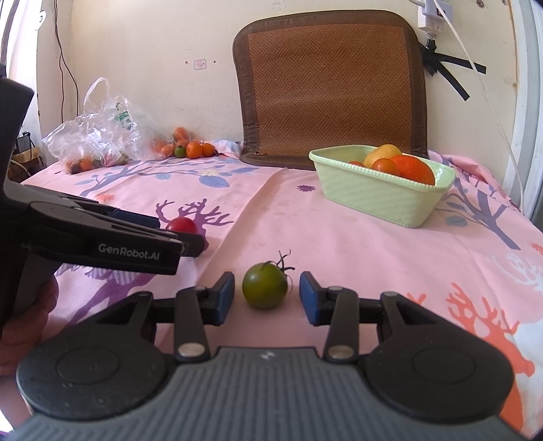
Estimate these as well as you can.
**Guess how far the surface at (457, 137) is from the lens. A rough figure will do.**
The depth is 41 cm.

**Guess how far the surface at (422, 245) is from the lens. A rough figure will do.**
The depth is 21 cm.

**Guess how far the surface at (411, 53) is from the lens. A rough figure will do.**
The depth is 35 cm.

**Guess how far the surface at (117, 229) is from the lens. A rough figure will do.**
The depth is 11 cm.

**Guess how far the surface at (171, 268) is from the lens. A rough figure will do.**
The depth is 13 cm.

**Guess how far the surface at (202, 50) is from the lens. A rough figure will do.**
The depth is 48 cm.

